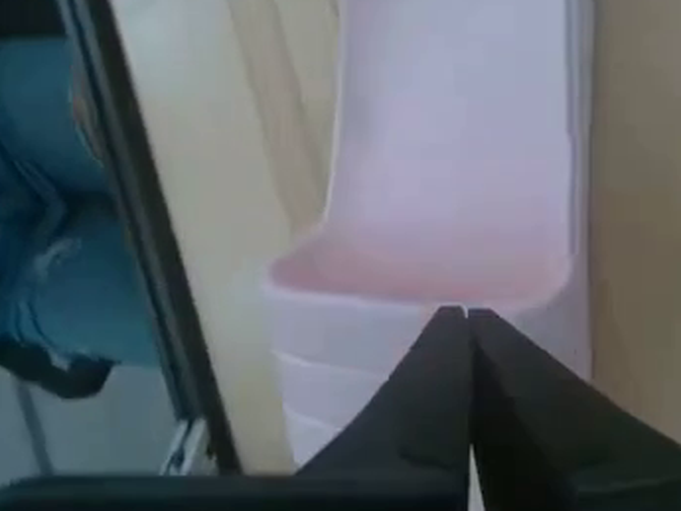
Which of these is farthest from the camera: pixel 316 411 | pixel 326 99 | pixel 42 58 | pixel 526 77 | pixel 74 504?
pixel 42 58

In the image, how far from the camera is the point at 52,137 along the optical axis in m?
0.655

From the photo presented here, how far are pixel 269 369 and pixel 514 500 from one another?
0.726 feet

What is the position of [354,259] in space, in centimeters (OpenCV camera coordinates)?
(0.5, 0.1, 21.5)

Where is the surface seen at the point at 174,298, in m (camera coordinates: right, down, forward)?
(-0.077, 0.020, 0.319)

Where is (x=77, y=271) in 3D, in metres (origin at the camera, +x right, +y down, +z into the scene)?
(-0.255, 0.015, 0.668)

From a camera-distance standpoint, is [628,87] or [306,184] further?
[306,184]

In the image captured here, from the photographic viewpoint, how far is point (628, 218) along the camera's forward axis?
0.196m

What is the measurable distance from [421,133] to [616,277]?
0.079 metres

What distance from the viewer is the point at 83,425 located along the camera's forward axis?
1117 mm

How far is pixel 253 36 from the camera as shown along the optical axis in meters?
0.275

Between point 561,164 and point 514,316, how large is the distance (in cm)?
4.7

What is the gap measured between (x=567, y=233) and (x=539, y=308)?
26 mm

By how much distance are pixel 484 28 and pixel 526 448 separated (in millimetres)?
145

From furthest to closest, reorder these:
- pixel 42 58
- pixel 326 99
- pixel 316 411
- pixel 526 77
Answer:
1. pixel 42 58
2. pixel 326 99
3. pixel 316 411
4. pixel 526 77

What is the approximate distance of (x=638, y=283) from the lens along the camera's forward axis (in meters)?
0.197

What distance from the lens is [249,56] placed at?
0.277m

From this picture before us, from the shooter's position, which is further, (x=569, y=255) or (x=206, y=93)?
(x=206, y=93)

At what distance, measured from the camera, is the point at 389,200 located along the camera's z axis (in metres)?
0.214

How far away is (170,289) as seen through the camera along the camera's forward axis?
1.045 ft

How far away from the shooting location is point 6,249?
72.7 centimetres

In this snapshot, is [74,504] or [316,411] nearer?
[74,504]

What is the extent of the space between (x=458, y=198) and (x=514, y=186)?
0.061ft
